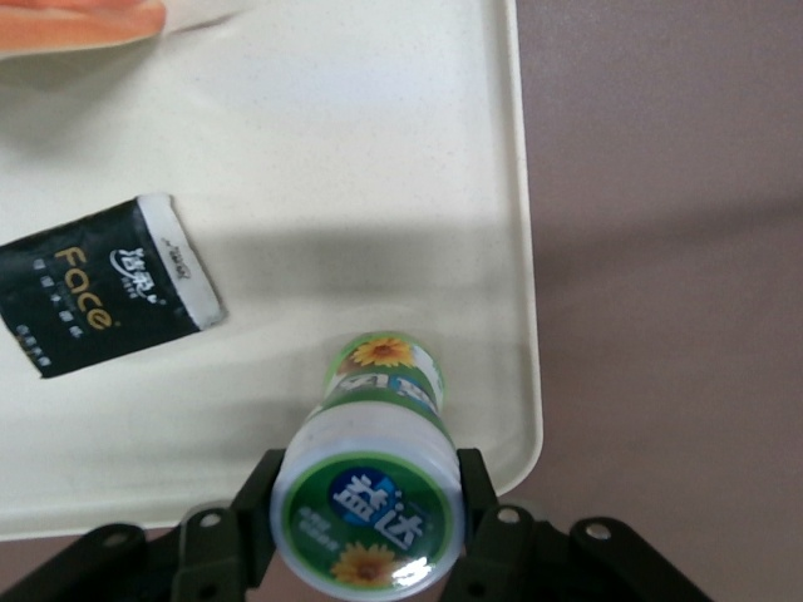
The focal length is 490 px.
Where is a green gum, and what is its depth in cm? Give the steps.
Position in the image: (370, 482)
Opposite edges: (281, 467), (458, 467)
Size in the image = 458 − 281 = 177 px
Physical size ≈ 4.7 cm
Depth = focal length × physical size ÷ size in the image = 490 × 4.7 ÷ 177 = 13.0 cm
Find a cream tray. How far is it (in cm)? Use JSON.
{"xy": [378, 151], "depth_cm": 18.5}
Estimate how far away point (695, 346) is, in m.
0.20
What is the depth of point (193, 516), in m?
0.10
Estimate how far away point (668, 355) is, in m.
0.21
